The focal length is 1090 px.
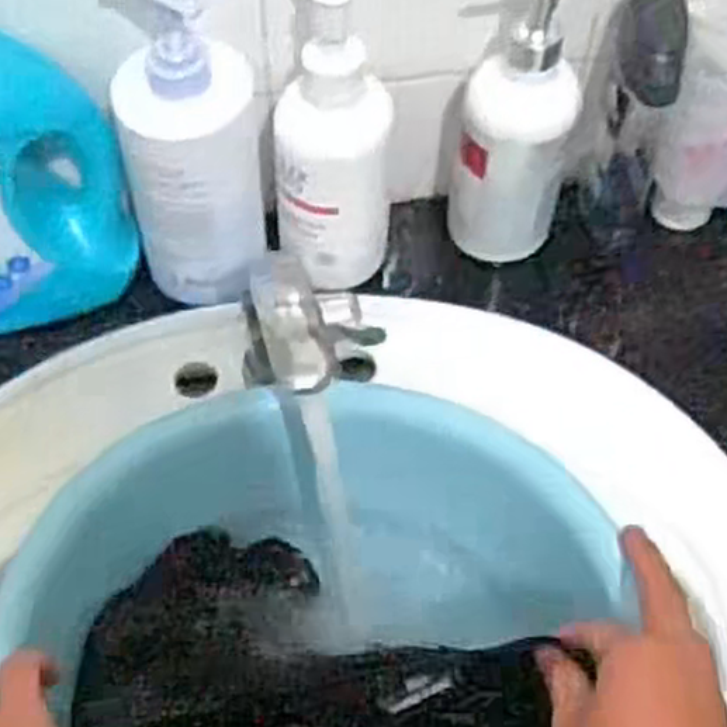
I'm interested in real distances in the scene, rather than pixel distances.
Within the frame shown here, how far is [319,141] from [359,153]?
0.092ft

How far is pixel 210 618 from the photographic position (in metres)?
0.64

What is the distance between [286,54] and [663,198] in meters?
0.28

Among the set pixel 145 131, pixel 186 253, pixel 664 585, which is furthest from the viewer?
pixel 186 253

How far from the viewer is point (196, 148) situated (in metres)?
0.63

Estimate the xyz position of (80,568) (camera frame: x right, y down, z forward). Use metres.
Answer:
(-0.157, 0.114, 0.589)

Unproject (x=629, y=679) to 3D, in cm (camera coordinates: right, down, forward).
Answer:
(11.7, 14.1, 49.7)

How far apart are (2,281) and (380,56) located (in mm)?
275

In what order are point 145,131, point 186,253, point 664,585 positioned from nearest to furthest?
1. point 664,585
2. point 145,131
3. point 186,253

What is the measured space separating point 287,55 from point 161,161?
0.10 meters

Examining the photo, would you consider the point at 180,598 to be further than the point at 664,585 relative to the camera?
Yes

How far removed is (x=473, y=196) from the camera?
0.72 metres

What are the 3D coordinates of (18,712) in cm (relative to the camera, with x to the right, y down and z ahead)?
(-16.5, 16.8, 50.1)

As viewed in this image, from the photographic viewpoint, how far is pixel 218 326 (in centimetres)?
70.6

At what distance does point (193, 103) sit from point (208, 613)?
297 millimetres

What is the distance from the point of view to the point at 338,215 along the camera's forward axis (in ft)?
2.27

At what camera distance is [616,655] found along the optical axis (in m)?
0.51

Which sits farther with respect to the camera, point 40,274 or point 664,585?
point 40,274

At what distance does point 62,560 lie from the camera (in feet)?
1.90

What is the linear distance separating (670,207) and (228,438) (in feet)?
1.14

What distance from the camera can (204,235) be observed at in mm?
691

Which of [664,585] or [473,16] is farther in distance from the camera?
[473,16]

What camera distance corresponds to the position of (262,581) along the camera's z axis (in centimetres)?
65.7
